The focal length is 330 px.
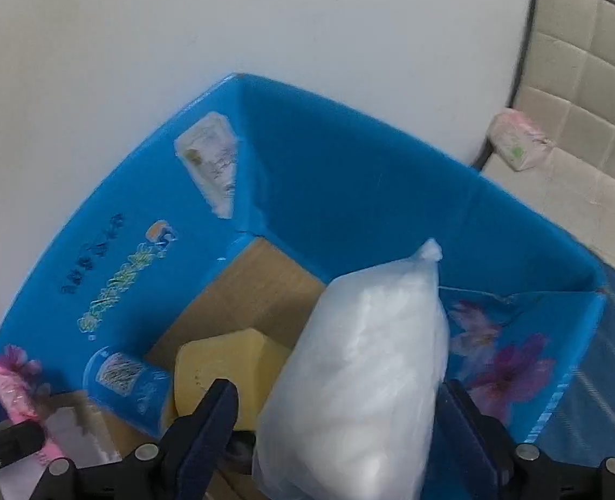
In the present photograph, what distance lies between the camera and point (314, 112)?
0.170m

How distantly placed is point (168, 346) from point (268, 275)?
0.327 feet

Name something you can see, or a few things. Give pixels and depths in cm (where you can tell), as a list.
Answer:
- blue-and-white tube [128, 385]: 19.0 cm
- pink pack [519, 139]: 55.1 cm
- white plastic bag [365, 390]: 8.8 cm
- open blue cardboard box [370, 180]
- yellow sponge block [225, 363]: 16.2 cm

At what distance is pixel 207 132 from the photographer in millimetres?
204

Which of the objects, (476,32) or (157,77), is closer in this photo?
(157,77)

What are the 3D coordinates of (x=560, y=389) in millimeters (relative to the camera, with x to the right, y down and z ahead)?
(85, 45, 81)

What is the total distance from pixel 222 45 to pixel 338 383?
0.688ft

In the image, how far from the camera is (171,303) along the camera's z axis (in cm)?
24.2

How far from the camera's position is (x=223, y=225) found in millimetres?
246

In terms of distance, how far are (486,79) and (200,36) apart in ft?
1.676

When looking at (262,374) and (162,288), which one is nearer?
(262,374)

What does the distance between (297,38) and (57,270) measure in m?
0.231

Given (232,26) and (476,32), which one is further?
(476,32)

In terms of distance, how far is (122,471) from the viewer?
61 mm

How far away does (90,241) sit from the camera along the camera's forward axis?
0.178 metres

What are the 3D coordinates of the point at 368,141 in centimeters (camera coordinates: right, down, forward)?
(2.9, -5.4, 15.6)

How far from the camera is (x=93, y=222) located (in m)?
0.175

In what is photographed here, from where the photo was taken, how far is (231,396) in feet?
0.327
